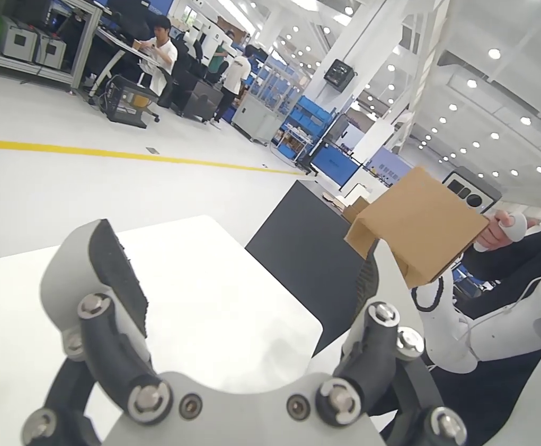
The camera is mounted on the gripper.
The estimated depth of point (223, 105) from the camera is 5.1 metres.
Along the optical axis, point (187, 6) is offset behind point (96, 168) by 3.9 metres.
Along the camera's viewing axis, point (236, 200) is 3.0 metres out.
As for point (230, 195) and point (141, 402), the farther away is point (230, 195).
